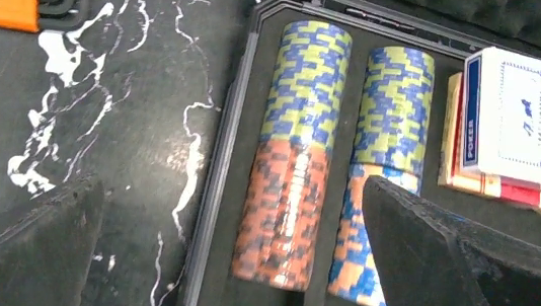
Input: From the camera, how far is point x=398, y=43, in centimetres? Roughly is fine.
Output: About 26 centimetres.
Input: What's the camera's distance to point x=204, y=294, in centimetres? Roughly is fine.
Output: About 21 centimetres.
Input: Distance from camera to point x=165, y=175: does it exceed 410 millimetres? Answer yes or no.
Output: No.
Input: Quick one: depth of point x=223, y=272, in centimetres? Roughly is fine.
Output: About 22 centimetres.
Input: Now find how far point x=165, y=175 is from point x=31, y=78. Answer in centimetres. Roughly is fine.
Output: About 10 centimetres.
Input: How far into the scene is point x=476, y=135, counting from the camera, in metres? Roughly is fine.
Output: About 0.23 metres.
